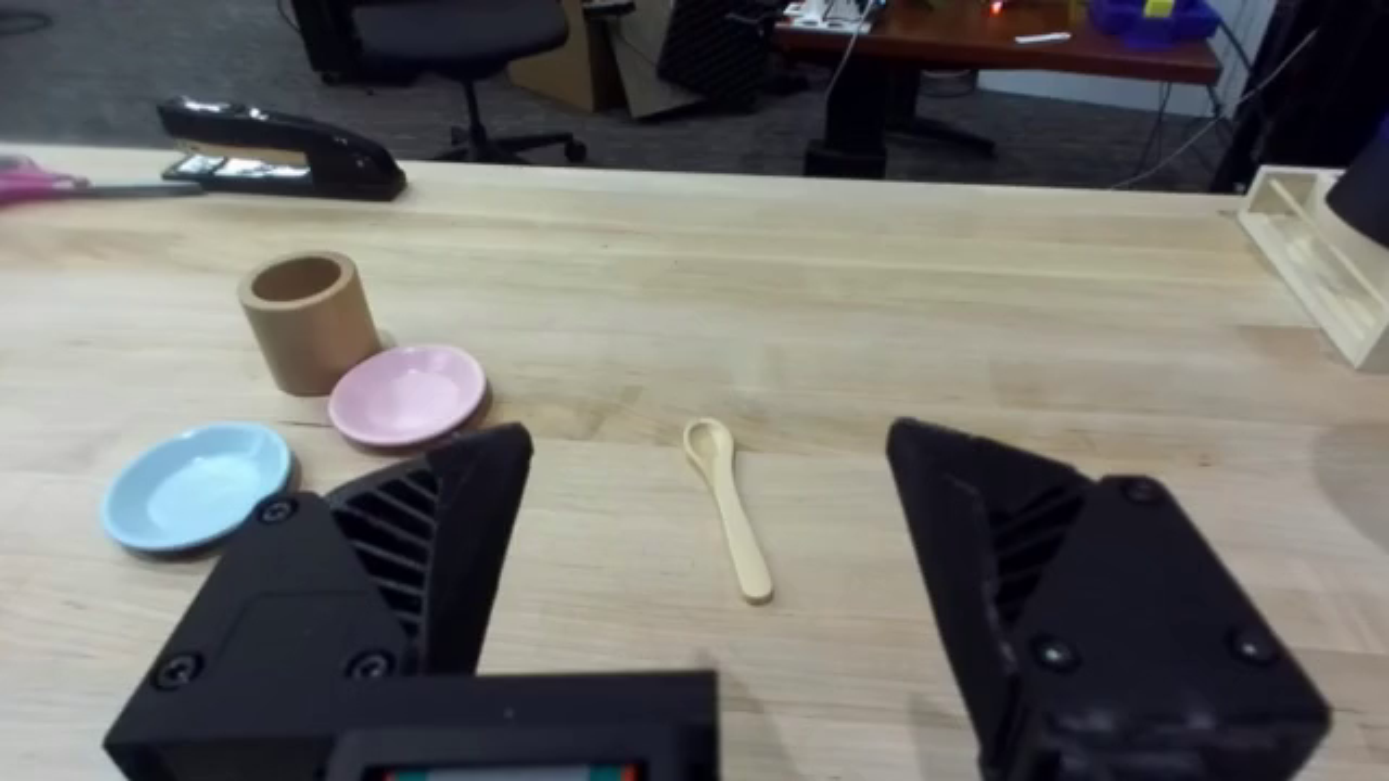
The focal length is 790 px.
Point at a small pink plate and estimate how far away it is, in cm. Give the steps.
Pixel: (406, 393)
Endpoints: (330, 400), (481, 392)
Size in the image = √((481 - 330)² + (400 - 392)²) = 151 px
Actual size ≈ 7.7 cm
Distance from the camera = focal length × actual size / size in the image = 790 × 7.7 / 151 = 40.3 cm
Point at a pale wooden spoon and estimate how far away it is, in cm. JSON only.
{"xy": [710, 445], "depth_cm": 40.2}
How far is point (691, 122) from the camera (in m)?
2.894
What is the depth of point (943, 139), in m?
2.675
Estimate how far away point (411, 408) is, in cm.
41.5
